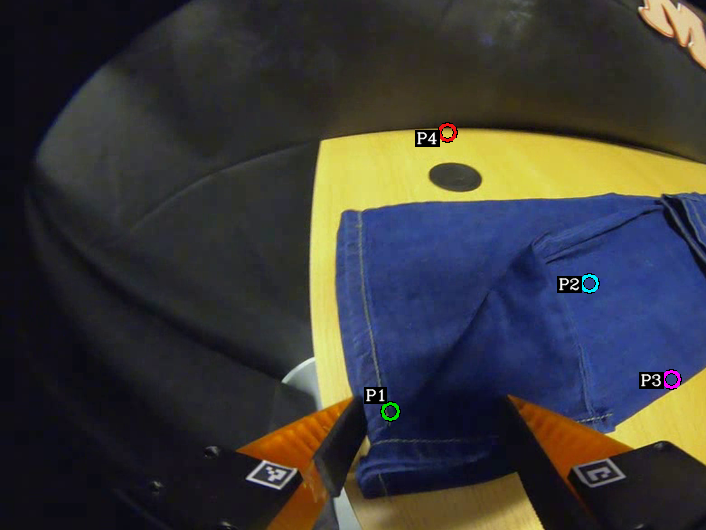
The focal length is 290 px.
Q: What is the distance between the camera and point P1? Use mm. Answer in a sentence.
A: The camera is separated from point P1 by 132 mm.
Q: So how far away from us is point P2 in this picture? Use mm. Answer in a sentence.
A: The distance between the camera and point P2 comes out to 151 mm.
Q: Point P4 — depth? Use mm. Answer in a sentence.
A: From the lens, point P4 is about 301 mm away.
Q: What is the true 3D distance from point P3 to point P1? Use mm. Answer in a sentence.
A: The distance from point P3 to point P1 is 205 mm.
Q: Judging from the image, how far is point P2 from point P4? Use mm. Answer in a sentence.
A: The direct distance between point P2 and point P4 works out to 254 mm.
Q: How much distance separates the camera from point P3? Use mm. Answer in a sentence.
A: Looking through the camera, point P3 is about 91 mm away.
